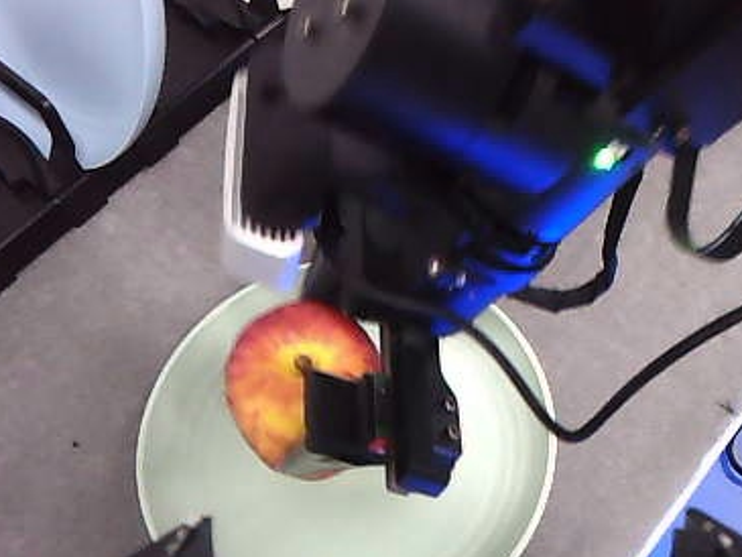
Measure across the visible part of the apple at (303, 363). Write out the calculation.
Physical size ≈ 5.8 cm
Opposite edges: (263, 460), (327, 306)
Size in the image = sqrt((327 - 263)^2 + (460 - 306)^2) = 167 px
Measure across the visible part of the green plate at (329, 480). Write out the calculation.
Physical size ≈ 19.2 cm
Opposite edges: (141, 433), (531, 532)
Size in the image = sqrt((531 - 141)^2 + (532 - 433)^2) = 402 px
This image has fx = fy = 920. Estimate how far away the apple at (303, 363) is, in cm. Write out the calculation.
Distance from the camera = focal length * physical size / size in the image = 920 * 5.8 / 167 = 32.0 cm
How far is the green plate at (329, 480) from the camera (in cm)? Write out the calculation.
Distance from the camera = focal length * physical size / size in the image = 920 * 19.2 / 402 = 43.9 cm
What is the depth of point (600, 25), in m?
0.239
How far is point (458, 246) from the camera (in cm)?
28.3
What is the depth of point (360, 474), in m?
0.457
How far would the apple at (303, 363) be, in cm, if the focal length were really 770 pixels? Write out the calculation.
Distance from the camera = focal length * physical size / size in the image = 770 * 5.8 / 167 = 26.7 cm
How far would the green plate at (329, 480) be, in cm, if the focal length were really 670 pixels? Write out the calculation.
Distance from the camera = focal length * physical size / size in the image = 670 * 19.2 / 402 = 32.0 cm
